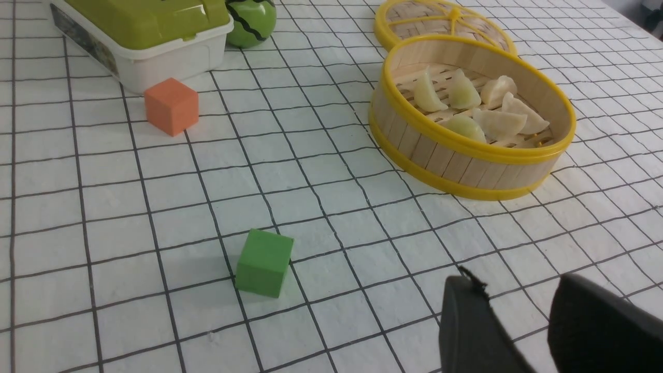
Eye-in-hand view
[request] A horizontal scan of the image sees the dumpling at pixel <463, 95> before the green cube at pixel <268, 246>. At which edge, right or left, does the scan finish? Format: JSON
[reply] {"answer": "left"}
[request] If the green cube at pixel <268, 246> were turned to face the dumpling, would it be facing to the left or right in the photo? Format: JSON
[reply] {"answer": "right"}
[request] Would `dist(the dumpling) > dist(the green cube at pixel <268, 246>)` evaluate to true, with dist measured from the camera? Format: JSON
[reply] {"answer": "yes"}
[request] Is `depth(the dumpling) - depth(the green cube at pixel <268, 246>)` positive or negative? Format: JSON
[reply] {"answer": "positive"}
